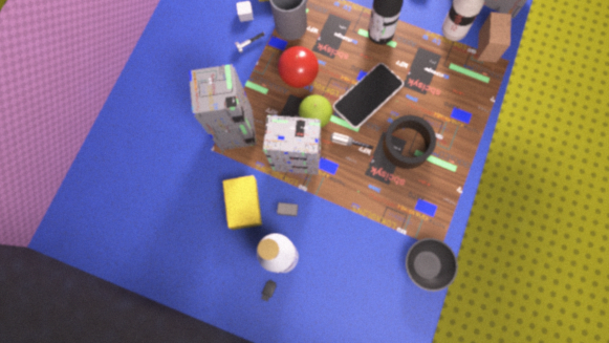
the point at (218,91) camera range (centimetres): 73
range to the point at (281,331) (centimetres): 84
dist the point at (526,56) to the point at (506,128) (centimetres): 30
the point at (526,56) distance to camera (centimetres): 161
the point at (227,180) z distance from camera (centimetres): 87
